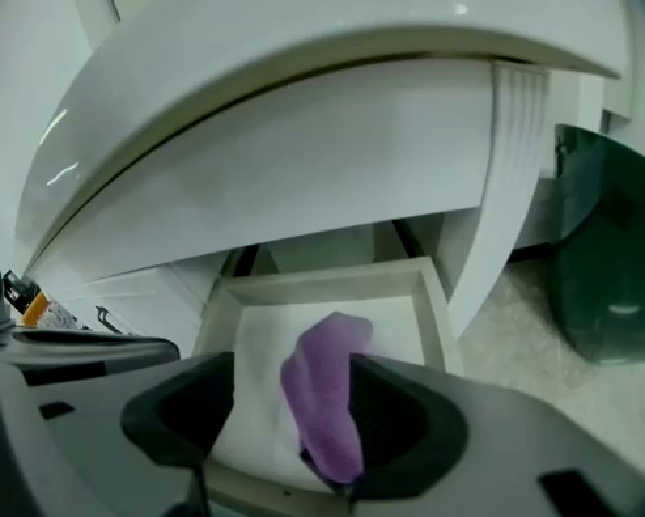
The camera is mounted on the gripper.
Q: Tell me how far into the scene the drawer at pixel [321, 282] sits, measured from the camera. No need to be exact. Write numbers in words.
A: Twenty-one centimetres
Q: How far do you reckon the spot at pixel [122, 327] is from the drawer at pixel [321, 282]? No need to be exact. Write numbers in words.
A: Forty-four centimetres
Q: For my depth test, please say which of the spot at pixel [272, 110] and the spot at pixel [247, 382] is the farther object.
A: The spot at pixel [247, 382]
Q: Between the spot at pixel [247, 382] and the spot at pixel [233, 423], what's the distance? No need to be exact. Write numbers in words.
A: Five centimetres
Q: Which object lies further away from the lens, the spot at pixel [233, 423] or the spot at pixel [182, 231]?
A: The spot at pixel [233, 423]
